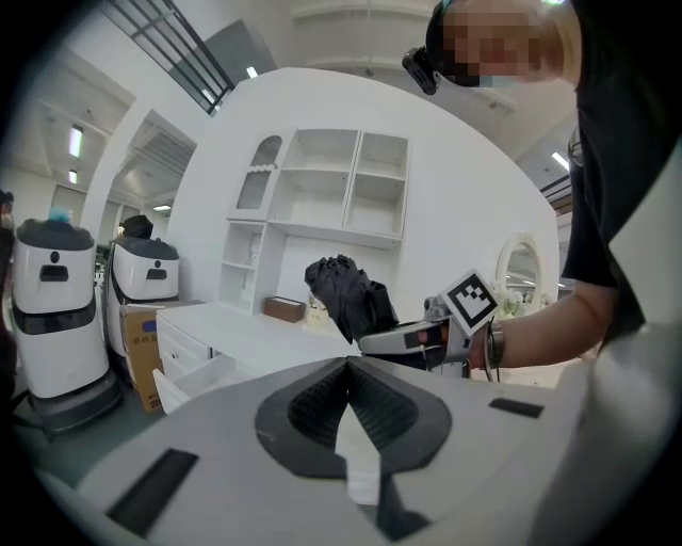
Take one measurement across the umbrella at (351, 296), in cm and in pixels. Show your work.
Physical size ≈ 7.9 cm
Opposite edges: (328, 314), (373, 280)
Size in pixels = √((373 - 328)² + (314 - 280)²) = 56 px
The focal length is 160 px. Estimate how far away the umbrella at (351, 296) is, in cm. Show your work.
Depth = focal length · physical size / size in pixels = 160 · 7.9 / 56 = 22.6 cm
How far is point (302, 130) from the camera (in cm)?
79.9
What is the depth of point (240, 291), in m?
1.025
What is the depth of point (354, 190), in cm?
82.9
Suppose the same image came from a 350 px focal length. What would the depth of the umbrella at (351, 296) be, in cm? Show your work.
Depth = focal length · physical size / size in pixels = 350 · 7.9 / 56 = 49.4 cm
